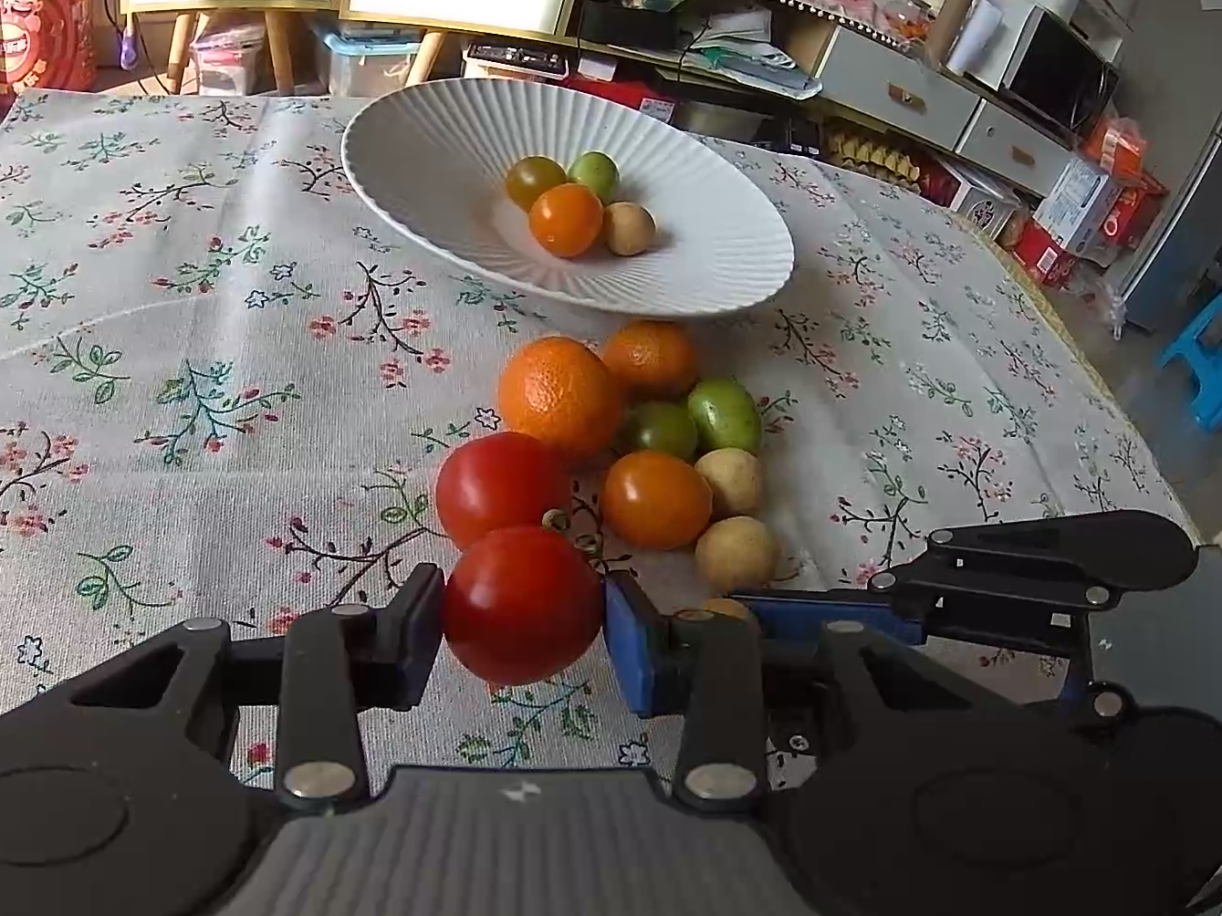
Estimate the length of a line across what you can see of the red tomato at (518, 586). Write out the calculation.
Physical size ≈ 3.3 cm
Edge pixels: (511, 527), (531, 682)
Size in the image = √((531 − 511)² + (682 − 527)²) = 156 px
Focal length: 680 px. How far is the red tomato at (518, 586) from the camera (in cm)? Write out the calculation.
Depth = focal length × physical size / size in the image = 680 × 3.3 / 156 = 14.4 cm
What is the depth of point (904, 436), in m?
0.280
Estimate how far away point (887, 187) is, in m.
0.498
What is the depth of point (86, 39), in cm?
93.3
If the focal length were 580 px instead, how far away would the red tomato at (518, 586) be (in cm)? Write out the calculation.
Depth = focal length × physical size / size in the image = 580 × 3.3 / 156 = 12.3 cm
